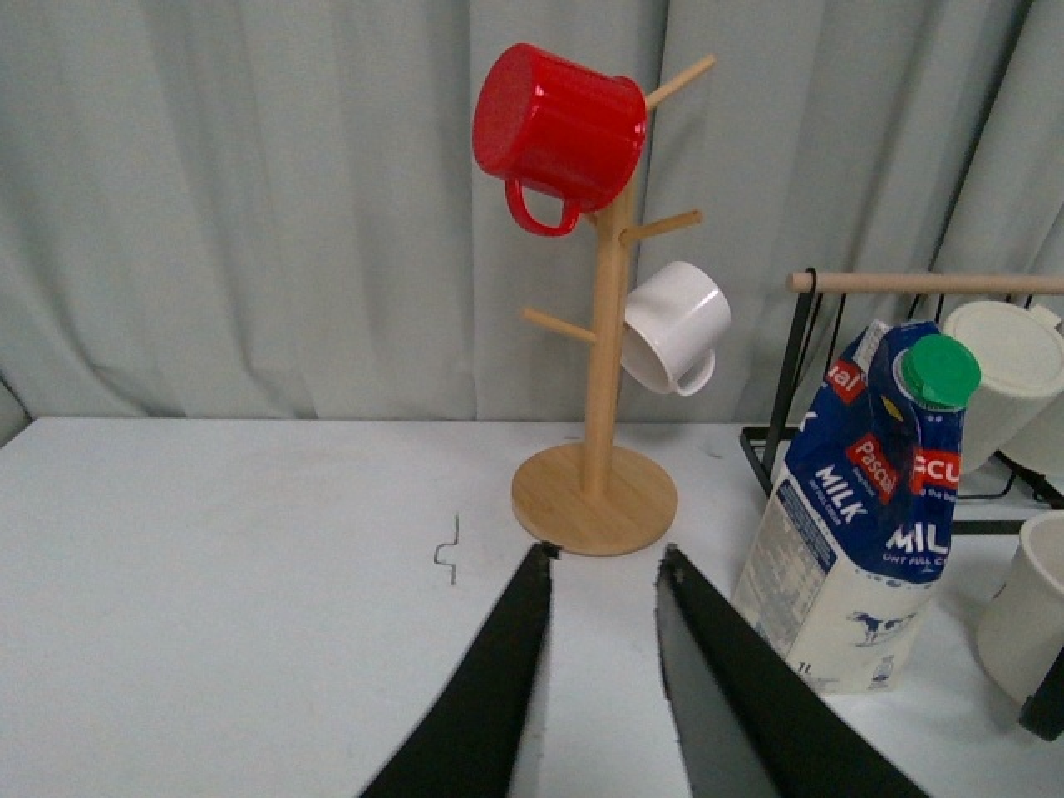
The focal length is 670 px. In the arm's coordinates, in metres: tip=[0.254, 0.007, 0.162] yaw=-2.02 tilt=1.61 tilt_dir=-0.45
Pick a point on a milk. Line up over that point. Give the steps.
Milk: at (863, 516)
Going straight down, the gripper lands: below the image
Offset right in the image: about 0.156 m
Offset up in the image: about 0.177 m
Image right, in the arm's axes = (cos(yaw), sin(yaw)) = (cos(-2.02), sin(-2.02)) = (-0.434, -0.901)
Image up, in the arm's axes = (-sin(yaw), cos(yaw)) = (0.901, -0.434)
Move = offset right * image right + offset up * image up = 0.156 * (-0.434, -0.901) + 0.177 * (0.901, -0.434) = (0.092, -0.217) m
New position = tip + move = (0.254, 0.007) + (0.092, -0.217) = (0.346, -0.210) m
Distance to move = sqrt(0.092^2 + (-0.217)^2) = 0.236 m
Lined up before the move (within 0.02 m)? 0.236 >= 0.02, so no
